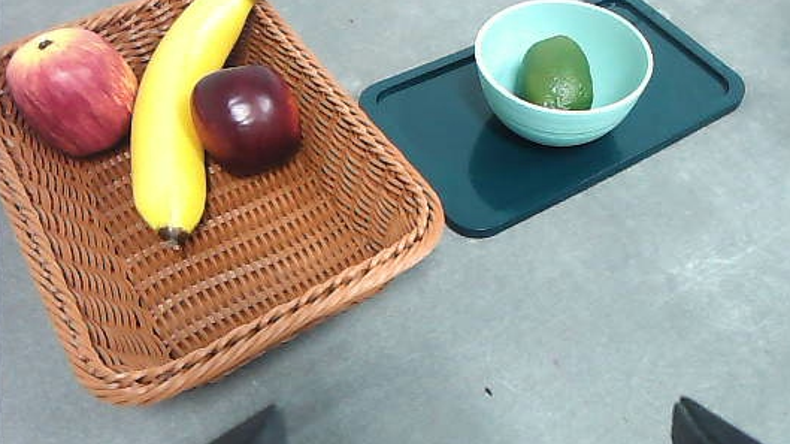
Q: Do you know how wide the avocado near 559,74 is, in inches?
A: It's about 2 inches across.
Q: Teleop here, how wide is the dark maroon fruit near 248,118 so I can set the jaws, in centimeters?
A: About 6 centimeters, judging by the image.
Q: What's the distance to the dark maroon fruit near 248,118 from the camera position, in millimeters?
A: Its depth is about 406 millimeters.
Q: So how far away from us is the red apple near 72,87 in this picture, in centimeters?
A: Estimated at 40 centimeters.
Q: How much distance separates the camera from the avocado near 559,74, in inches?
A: Roughly 18 inches.
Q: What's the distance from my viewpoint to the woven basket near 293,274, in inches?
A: 16 inches.
